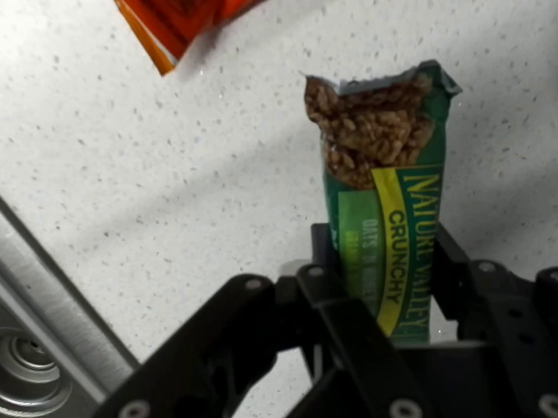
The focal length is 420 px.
**Question:** Report the depth value at the green bar at pixel (389, 191).
A: 13.7 centimeters B: 26.0 centimeters C: 93.6 centimeters D: 49.3 centimeters
**Answer:** A

**Question:** Estimate depth: the surface at (103, 85).
A: 35.6 centimeters B: 57.7 centimeters C: 93.5 centimeters D: 22.0 centimeters
**Answer:** D

**Question:** Distance of the surface at (453, 123) from the lens?
A: 53.1 centimeters B: 22.2 centimeters C: 34.3 centimeters
**Answer:** B

**Question:** Find the distance between the surface at (303, 256) and the camera.
A: 25.3 centimeters B: 14.8 centimeters
**Answer:** A

**Question:** Camera-wise, the surface at (263, 396) or the surface at (545, 367), which is closer?
A: the surface at (263, 396) B: the surface at (545, 367)
**Answer:** B

**Question:** What's the camera depth reading for the surface at (536, 213)?
A: 16.8 centimeters B: 23.9 centimeters C: 34.1 centimeters D: 11.8 centimeters
**Answer:** B

**Question:** From where this photo was taken, how far away is the surface at (164, 122)?
A: 22.6 centimeters B: 15.2 centimeters
**Answer:** A

